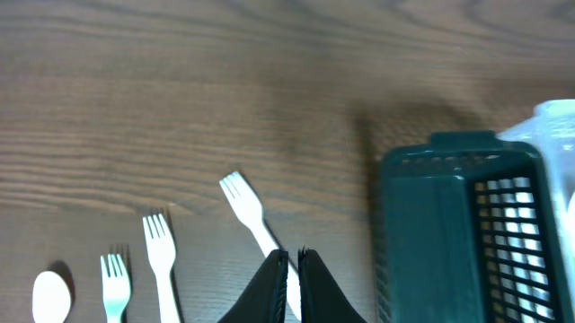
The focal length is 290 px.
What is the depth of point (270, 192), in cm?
29.9
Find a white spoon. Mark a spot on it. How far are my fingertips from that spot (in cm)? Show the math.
Where the fingertips would meet: pixel (287, 265), depth ≈ 9.5 cm
White spoon: pixel (50, 292), depth ≈ 27.5 cm
Ahead = object depth − fingertip depth = 27.5 − 9.5 = 18.0 cm
Right of the fingertips ≈ -22.7 cm
Down from the fingertips ≈ 9.1 cm
Straight-line distance = √(ahead² + right² + down²) = √(18.0² + (-22.7)² + 9.1²) = 30.4 cm
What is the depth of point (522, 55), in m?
0.33
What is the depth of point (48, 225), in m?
0.29
